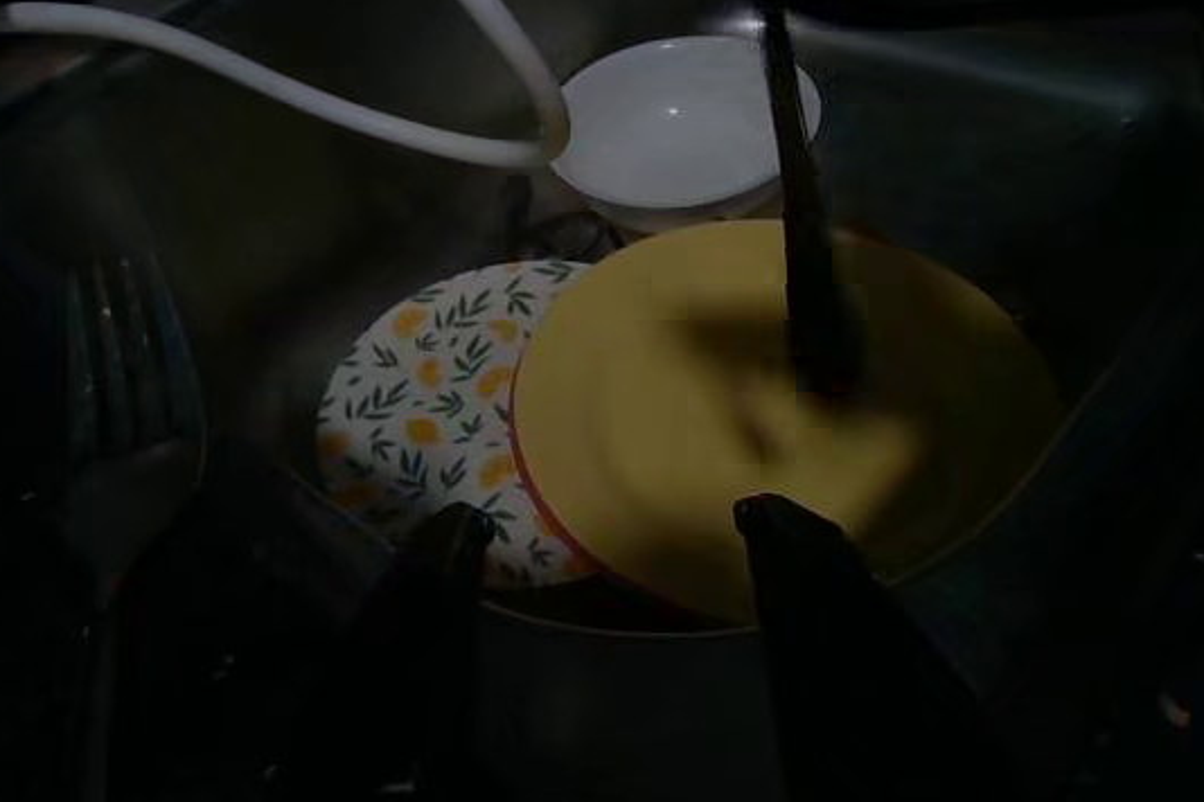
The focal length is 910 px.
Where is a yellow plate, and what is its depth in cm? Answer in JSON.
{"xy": [661, 411], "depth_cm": 37.5}
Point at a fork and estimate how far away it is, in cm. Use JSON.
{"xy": [134, 411], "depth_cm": 17.5}
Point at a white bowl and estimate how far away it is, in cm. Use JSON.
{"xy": [670, 147], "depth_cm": 49.0}
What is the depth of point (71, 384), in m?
0.19
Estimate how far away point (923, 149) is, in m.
0.49
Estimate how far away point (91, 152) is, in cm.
33.0
